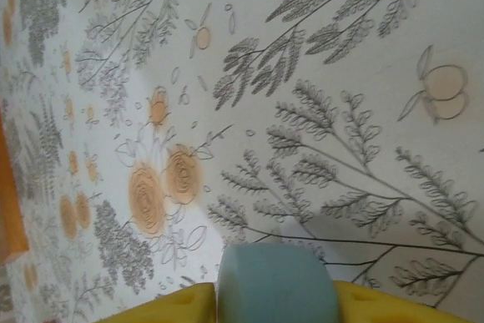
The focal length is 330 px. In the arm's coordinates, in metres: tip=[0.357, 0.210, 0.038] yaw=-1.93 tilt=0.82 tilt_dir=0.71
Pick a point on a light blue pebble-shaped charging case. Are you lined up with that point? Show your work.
Light blue pebble-shaped charging case: at (279, 305)
Spot straight below the gripper: (272, 299)
Gap right in the picture ≈ 0.012 m
Gap up in the picture ≈ 0.007 m
Picture right, in the arm's axes = (cos(yaw), sin(yaw)) = (cos(-1.93), sin(-1.93)) = (-0.352, -0.936)
Picture up, in the arm's axes = (-sin(yaw), cos(yaw)) = (0.936, -0.352)
Move = gap right · picture right + gap up · picture up = 0.012 · (-0.352, -0.936) + 0.007 · (0.936, -0.352) = (0.002, -0.014) m
New position = tip + move = (0.357, 0.210) + (0.002, -0.014) = (0.359, 0.196) m
Distance to move = √(0.002² + (-0.014)²) = 0.014 m
Lined up (within 0.02 m)? 0.014 < 0.02, so yes
